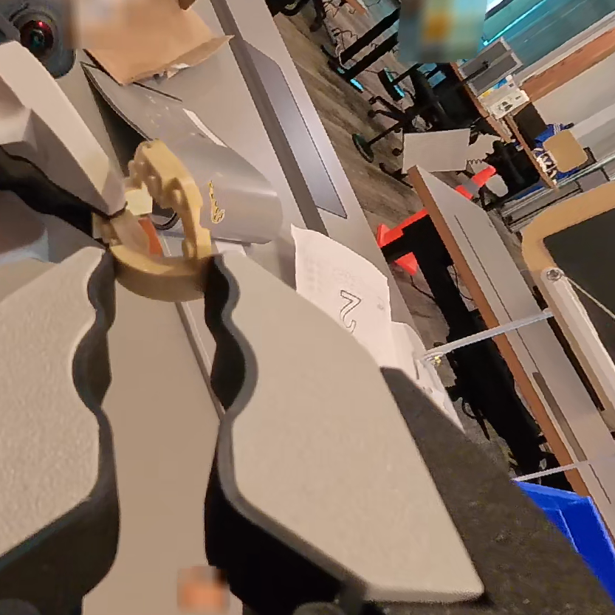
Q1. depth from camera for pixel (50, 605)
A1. 6.8 centimetres

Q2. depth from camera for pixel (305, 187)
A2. 69.3 centimetres

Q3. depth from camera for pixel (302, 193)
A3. 67.9 centimetres

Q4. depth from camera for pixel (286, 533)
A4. 7.0 centimetres

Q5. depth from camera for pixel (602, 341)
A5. 63.8 centimetres

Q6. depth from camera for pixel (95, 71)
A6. 42.5 centimetres

